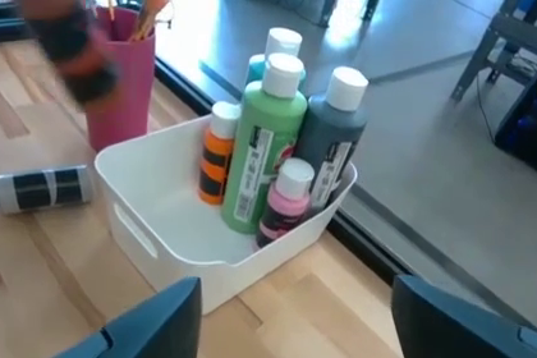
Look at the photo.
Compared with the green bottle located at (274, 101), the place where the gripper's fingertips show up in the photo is lower.
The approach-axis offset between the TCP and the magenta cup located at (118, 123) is 32.5 centimeters.
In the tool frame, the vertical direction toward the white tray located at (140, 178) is down.
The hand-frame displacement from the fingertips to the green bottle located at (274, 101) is 0.6 centimeters left, 3.4 centimeters up and 22.5 centimeters forward.
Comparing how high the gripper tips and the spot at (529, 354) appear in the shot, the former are higher.
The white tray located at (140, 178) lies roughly 29.2 centimeters from the fingertips.
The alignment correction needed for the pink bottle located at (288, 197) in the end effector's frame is 0.5 centimeters right and 3.8 centimeters down.
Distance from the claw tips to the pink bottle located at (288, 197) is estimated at 22.3 centimeters.
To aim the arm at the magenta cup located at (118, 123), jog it 15.9 centimeters left and 0.7 centimeters up.
